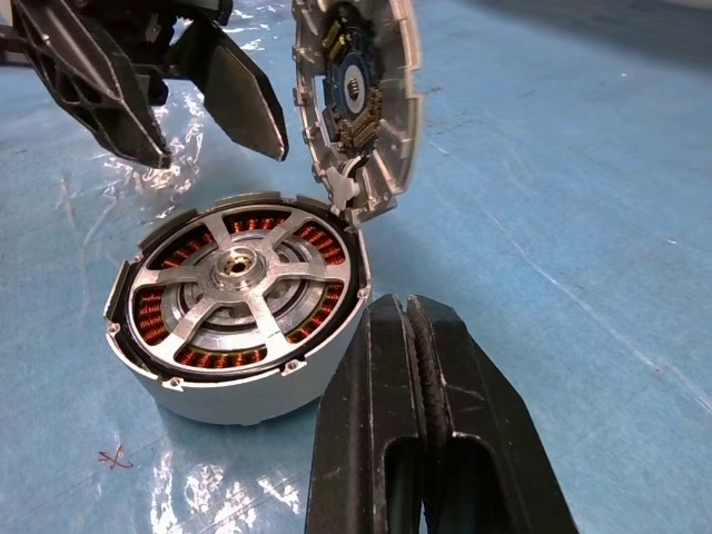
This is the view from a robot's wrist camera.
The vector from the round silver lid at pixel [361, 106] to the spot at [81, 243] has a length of one hundred seventy-one millimetres.
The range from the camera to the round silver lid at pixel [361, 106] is one hundred fifty-two millimetres.
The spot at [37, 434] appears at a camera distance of one hundred fifty-five millimetres.
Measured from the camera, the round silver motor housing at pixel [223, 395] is one hundred thirty millimetres away.
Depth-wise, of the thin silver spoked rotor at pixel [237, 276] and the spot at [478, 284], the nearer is the thin silver spoked rotor at pixel [237, 276].
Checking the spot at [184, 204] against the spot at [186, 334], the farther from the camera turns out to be the spot at [184, 204].
